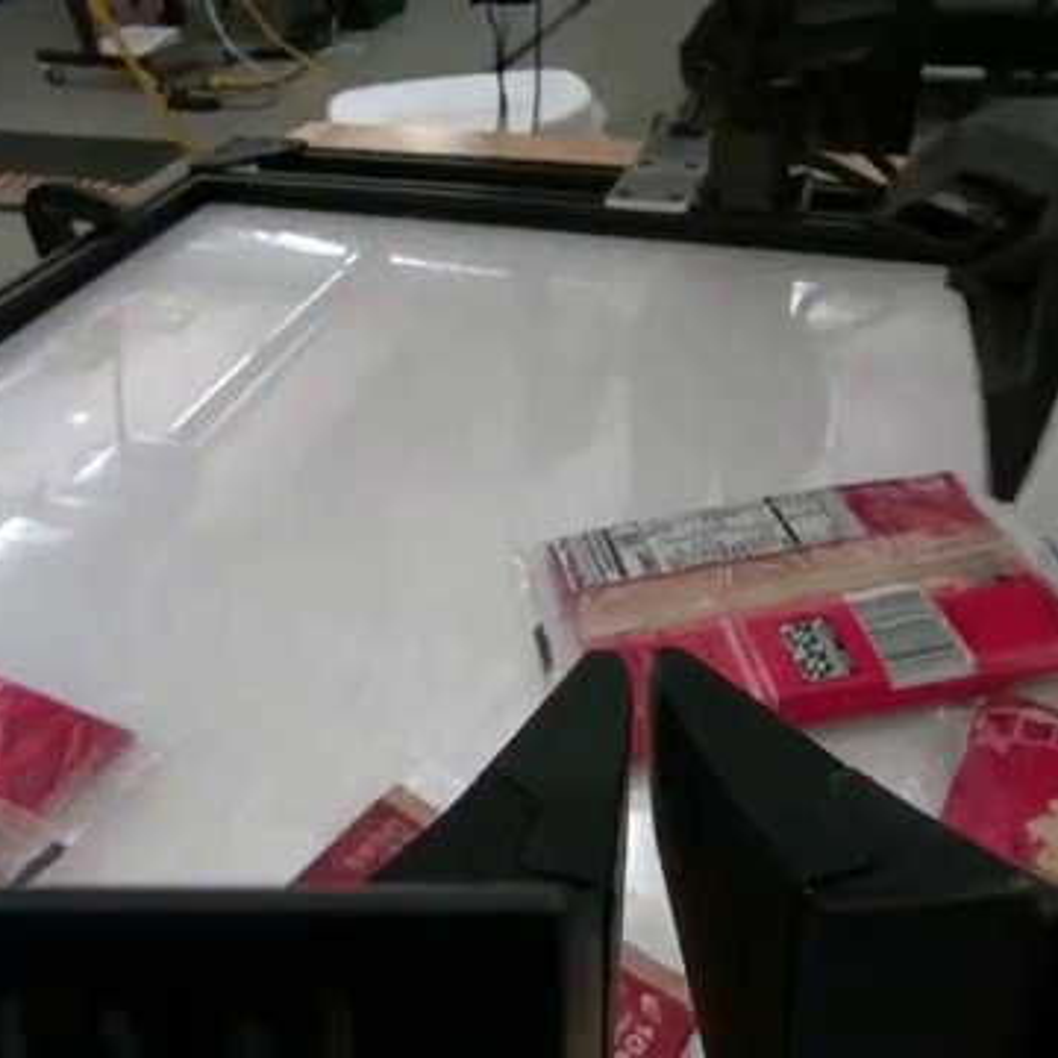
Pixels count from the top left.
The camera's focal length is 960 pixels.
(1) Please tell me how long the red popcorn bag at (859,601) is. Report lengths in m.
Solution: 0.165 m
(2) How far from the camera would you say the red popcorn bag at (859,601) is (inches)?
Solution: 12.1 in
